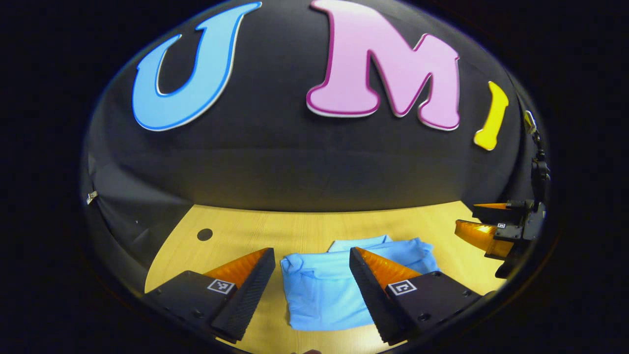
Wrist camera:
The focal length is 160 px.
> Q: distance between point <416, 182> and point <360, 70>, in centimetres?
31.9 cm.
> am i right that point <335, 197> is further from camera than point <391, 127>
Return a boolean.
True
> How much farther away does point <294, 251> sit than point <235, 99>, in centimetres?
14.4 cm.
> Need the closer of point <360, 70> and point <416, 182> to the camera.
Point <360, 70>.
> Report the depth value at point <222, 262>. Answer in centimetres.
28.3 cm.
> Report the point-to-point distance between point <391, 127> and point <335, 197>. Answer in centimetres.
22.6 cm.
